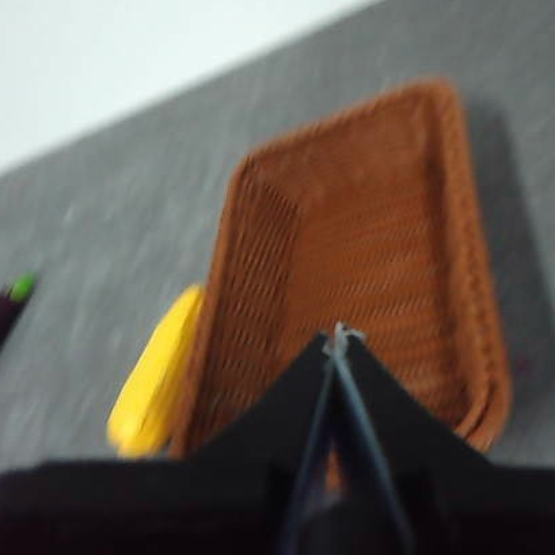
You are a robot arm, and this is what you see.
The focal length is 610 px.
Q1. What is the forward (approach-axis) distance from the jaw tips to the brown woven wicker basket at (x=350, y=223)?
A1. About 32.3 centimetres.

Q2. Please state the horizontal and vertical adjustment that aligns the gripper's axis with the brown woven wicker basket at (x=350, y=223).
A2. Right by 0.8 centimetres / down by 9.4 centimetres.

